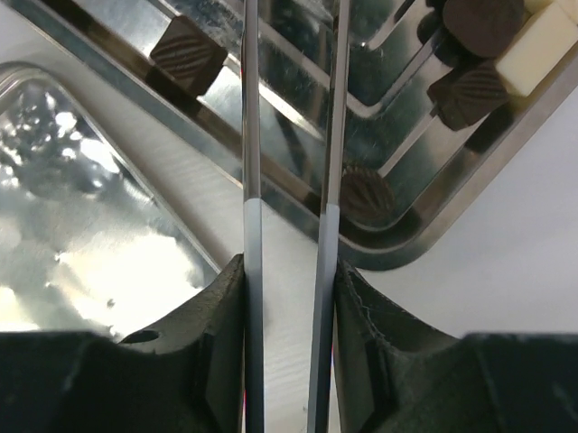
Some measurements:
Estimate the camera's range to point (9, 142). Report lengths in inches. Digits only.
7.5

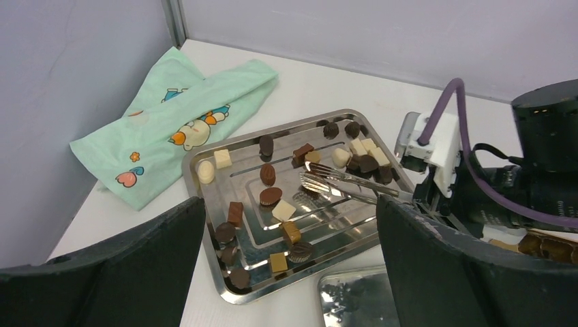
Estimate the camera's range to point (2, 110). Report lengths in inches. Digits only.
12.9

